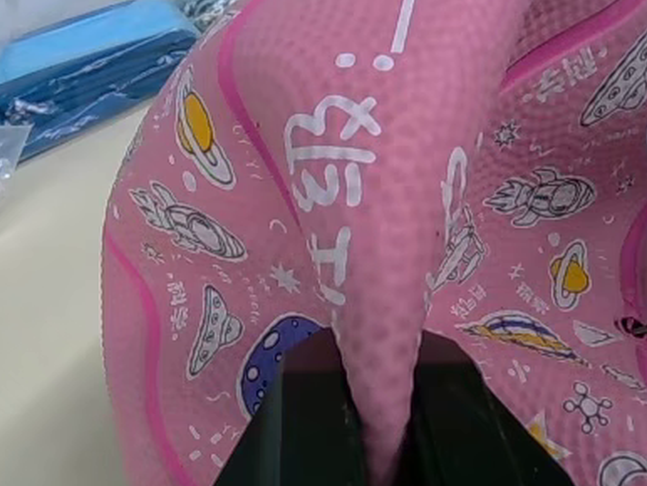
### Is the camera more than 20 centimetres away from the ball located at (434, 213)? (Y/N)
N.

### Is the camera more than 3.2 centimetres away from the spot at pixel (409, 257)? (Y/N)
Y.

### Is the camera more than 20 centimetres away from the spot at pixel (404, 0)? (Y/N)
N.

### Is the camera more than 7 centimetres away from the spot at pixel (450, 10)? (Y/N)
Y.

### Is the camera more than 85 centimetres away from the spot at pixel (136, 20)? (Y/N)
N.

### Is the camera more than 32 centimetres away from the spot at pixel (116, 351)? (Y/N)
N.

